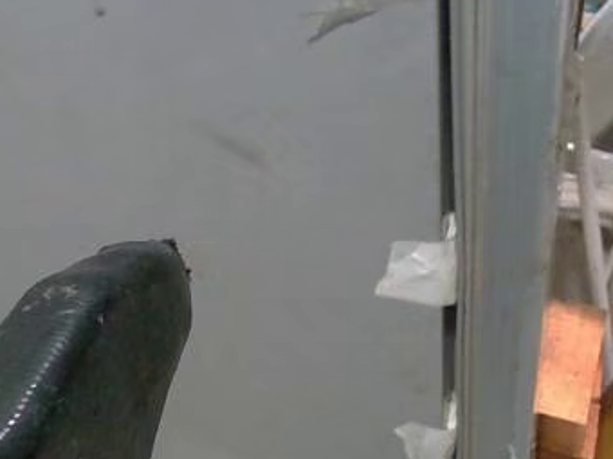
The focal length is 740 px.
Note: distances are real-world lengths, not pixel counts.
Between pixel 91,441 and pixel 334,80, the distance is twenty-three centimetres.
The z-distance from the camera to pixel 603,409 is ninety-nine centimetres.
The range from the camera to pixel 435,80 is twenty-seven centimetres.
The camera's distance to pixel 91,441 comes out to seven centimetres.
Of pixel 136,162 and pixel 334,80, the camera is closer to pixel 334,80.
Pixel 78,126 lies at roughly thirty-four centimetres from the camera.
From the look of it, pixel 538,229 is thirty centimetres from the camera.
